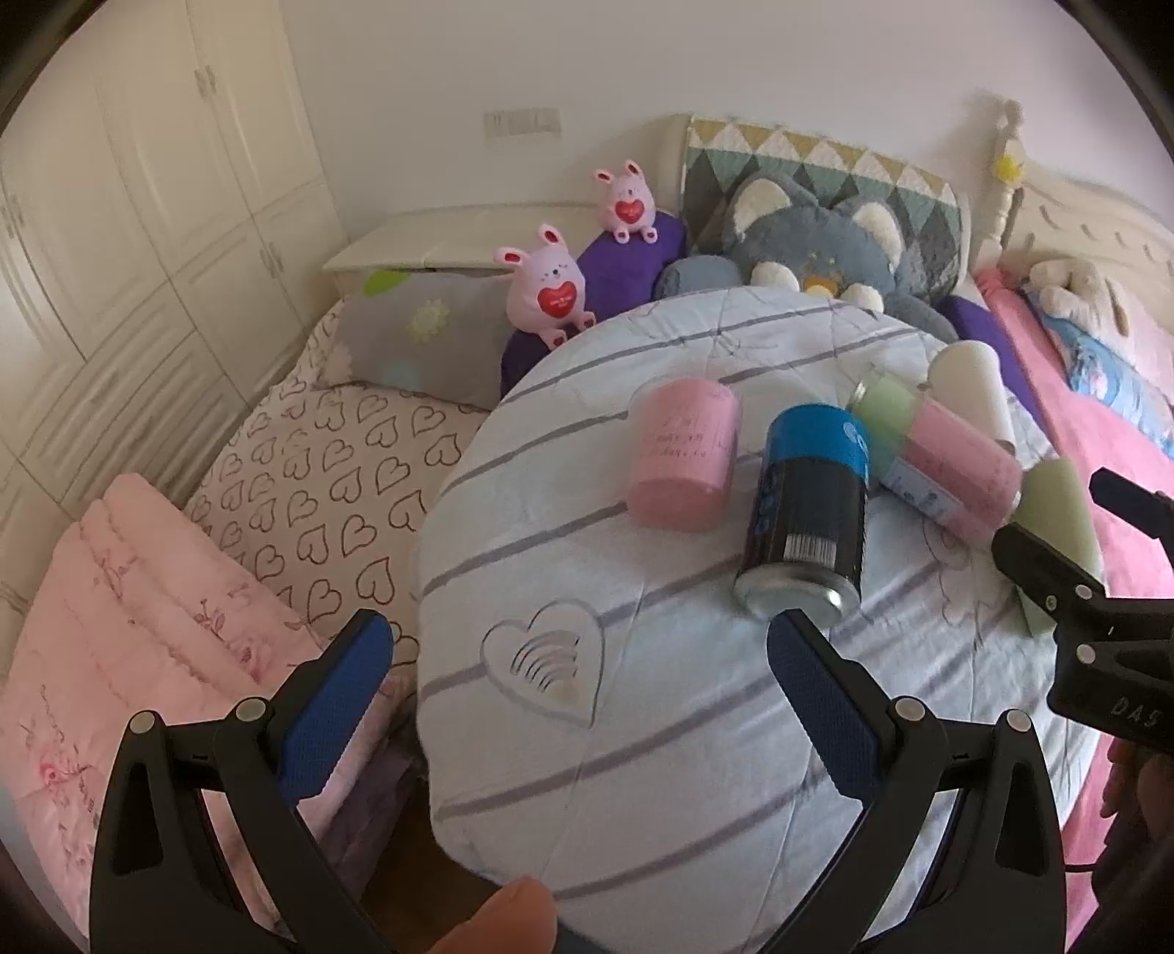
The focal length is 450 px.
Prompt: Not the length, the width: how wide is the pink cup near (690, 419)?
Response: 2.0 inches.

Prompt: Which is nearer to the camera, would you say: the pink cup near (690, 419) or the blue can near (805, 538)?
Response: The blue can.

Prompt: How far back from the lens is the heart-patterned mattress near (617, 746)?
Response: 7.3 inches.

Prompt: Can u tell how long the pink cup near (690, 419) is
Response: 3.3 inches.

